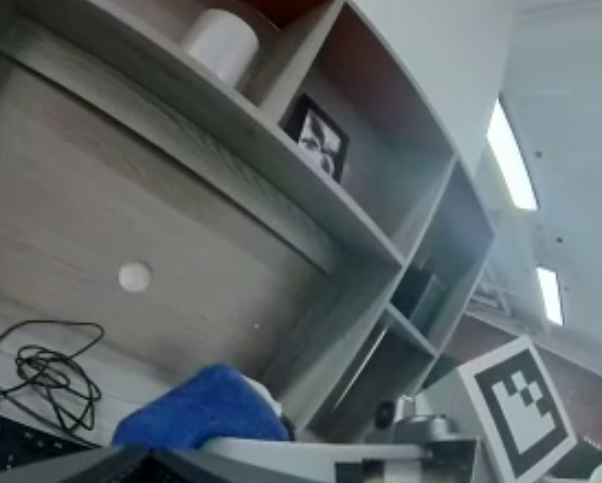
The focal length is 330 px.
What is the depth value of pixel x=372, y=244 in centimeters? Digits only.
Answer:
53.4
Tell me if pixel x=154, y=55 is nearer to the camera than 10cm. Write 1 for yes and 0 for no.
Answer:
0
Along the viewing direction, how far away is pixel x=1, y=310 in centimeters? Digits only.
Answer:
26.5
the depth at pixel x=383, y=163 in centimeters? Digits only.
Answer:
67.7
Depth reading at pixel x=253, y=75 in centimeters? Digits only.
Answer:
46.1
